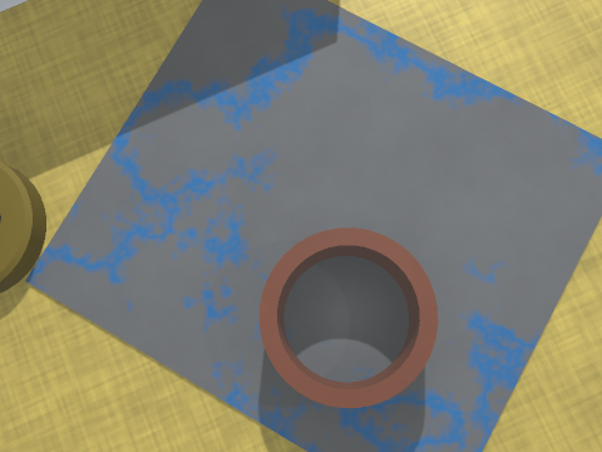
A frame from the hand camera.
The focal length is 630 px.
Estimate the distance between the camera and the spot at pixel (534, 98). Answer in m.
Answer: 0.401
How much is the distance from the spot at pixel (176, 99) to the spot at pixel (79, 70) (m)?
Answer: 0.070
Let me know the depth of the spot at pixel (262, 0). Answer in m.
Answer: 0.420
